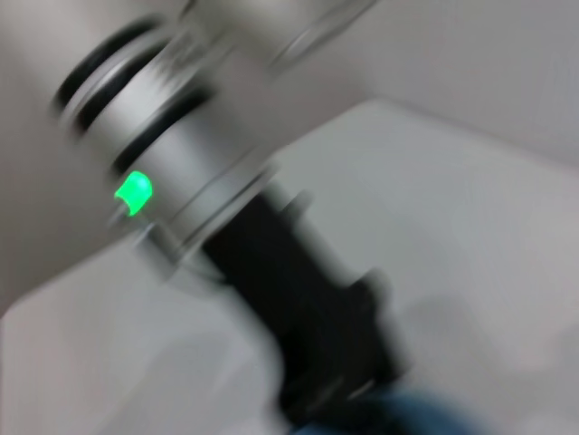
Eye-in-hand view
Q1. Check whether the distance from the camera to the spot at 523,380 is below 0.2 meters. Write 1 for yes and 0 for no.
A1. 0

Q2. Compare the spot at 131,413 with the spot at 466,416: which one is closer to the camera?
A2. the spot at 466,416

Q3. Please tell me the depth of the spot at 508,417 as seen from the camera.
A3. around 0.344 meters

